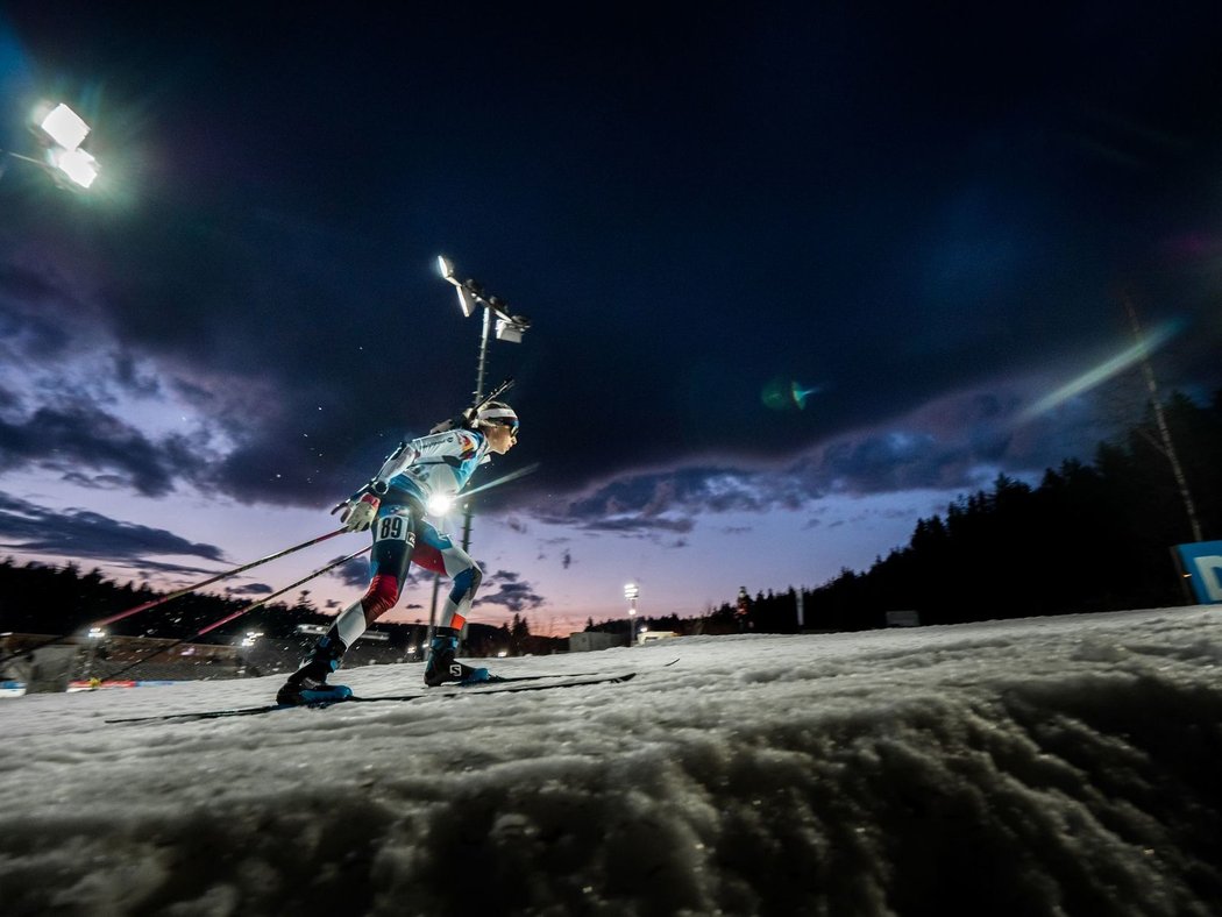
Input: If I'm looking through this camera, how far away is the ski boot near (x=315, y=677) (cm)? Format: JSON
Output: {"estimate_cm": 220.3}
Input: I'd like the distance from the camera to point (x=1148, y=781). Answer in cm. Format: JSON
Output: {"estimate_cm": 105.1}
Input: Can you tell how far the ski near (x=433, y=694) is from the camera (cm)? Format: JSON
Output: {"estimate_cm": 212.2}
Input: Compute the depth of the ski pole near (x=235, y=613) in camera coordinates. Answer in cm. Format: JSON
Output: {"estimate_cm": 325.3}
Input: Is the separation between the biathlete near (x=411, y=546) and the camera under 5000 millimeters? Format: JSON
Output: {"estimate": true}
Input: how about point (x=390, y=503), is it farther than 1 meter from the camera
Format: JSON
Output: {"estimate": true}
